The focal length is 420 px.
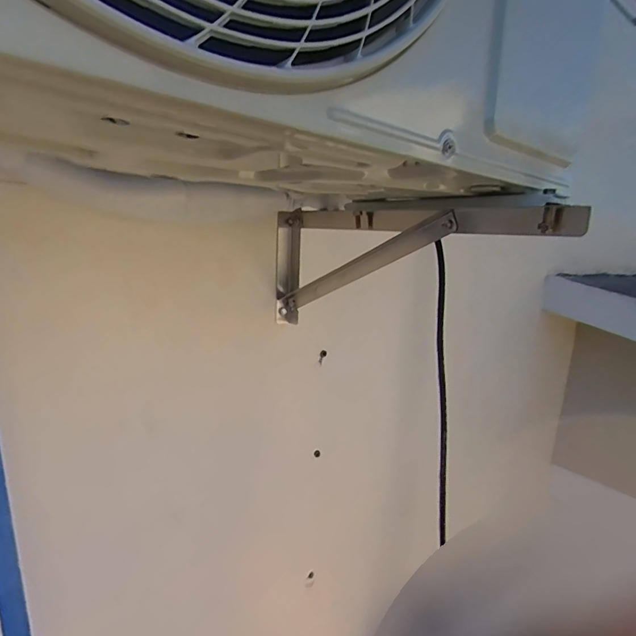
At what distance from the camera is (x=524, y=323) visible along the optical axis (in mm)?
1506

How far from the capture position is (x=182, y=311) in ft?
2.250

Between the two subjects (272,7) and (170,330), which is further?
(170,330)

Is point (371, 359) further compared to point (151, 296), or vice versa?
point (371, 359)

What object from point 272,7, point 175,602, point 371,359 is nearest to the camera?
point 272,7

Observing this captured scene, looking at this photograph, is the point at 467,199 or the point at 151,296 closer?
the point at 467,199

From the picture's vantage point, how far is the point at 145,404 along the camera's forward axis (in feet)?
2.430

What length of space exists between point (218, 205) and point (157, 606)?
0.739 meters

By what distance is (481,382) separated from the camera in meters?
1.800

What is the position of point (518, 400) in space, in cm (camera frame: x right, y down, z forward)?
(82.8, 33.9, 174.3)

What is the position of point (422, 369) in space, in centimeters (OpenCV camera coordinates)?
(26.6, 13.1, 107.2)

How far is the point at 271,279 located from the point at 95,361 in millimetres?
309

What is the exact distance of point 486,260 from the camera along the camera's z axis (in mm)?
1366

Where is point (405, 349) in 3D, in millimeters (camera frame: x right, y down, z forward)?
(218, 78, 1049)

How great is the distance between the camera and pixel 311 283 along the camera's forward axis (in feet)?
2.307

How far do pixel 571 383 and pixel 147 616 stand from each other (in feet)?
5.128

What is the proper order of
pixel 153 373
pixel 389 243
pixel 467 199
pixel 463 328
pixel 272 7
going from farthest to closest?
pixel 463 328, pixel 153 373, pixel 389 243, pixel 467 199, pixel 272 7

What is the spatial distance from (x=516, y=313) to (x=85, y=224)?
1385 millimetres

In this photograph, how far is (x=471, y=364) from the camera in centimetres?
177.1

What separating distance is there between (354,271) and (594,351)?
1.184 m

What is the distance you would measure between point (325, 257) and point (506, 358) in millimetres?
1261

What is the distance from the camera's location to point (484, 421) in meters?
1.862

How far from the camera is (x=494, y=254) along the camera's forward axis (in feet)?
4.365
